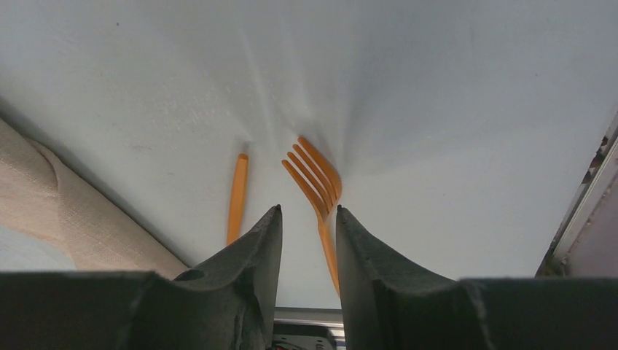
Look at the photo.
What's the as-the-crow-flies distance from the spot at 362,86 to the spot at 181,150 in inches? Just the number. 3.8
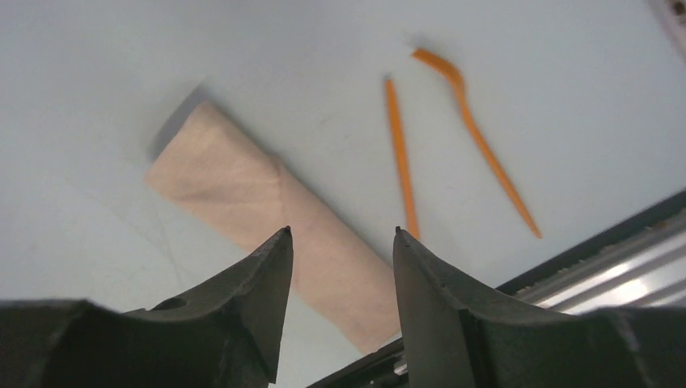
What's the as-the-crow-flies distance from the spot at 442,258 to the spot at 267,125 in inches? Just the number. 7.4
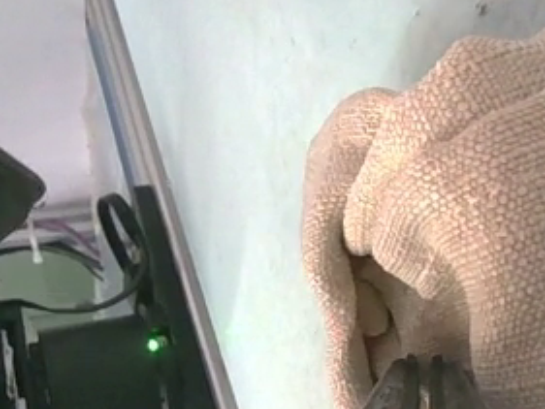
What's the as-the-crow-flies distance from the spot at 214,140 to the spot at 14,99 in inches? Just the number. 16.3
